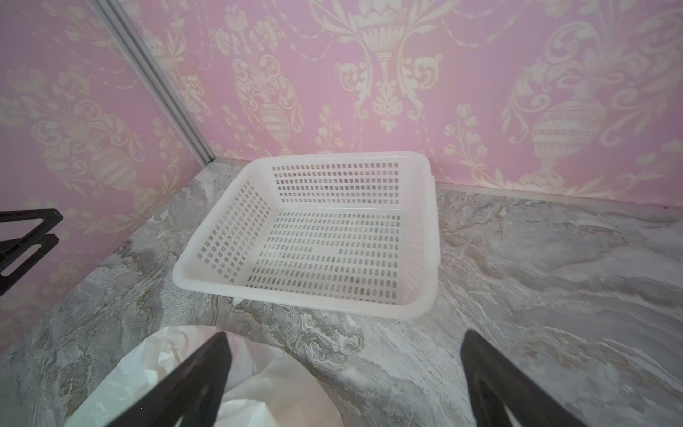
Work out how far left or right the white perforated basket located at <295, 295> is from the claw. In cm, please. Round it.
left: 5 centimetres
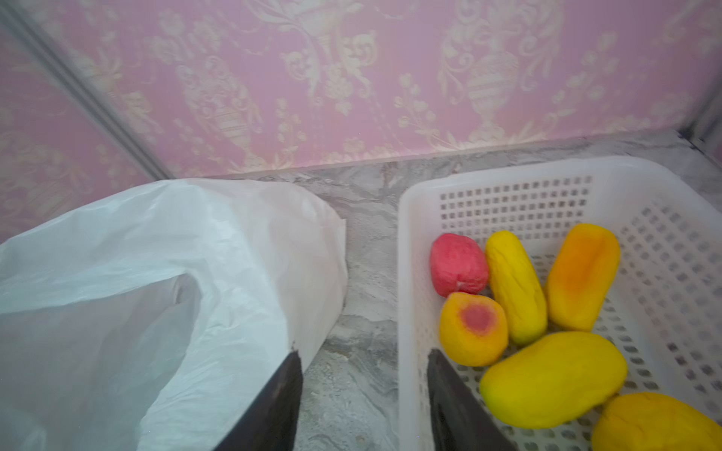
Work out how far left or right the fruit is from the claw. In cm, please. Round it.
right: 16 centimetres
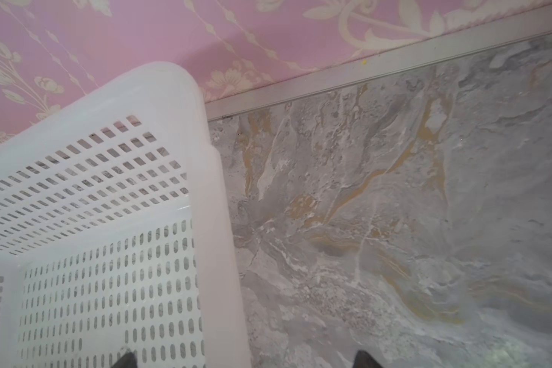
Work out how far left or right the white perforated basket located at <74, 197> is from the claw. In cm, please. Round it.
left: 14 centimetres
